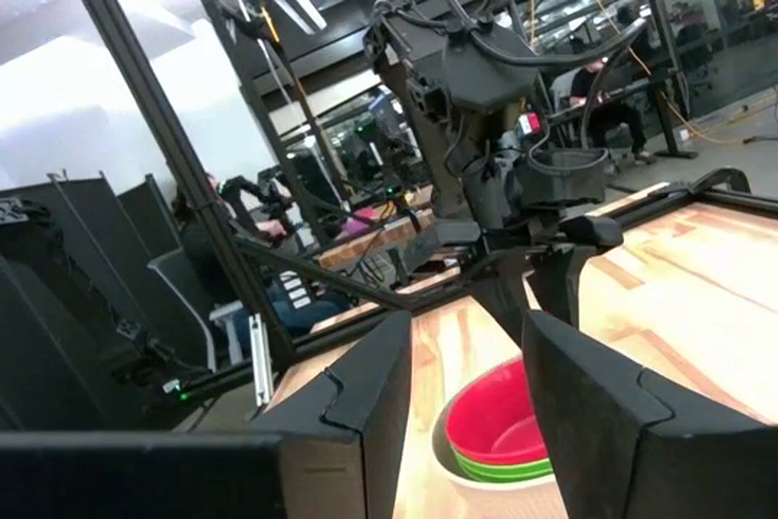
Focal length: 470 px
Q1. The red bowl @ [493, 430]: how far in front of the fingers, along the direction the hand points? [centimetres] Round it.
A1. The red bowl @ [493, 430]: 18 centimetres.

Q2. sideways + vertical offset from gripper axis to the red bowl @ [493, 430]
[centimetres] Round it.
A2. Move the gripper 3 centimetres right and 18 centimetres down.

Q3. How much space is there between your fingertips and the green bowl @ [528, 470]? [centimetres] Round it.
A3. 17 centimetres from the fingertips.

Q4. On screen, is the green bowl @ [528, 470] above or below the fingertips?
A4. The green bowl @ [528, 470] appears below the fingertips in the camera image.

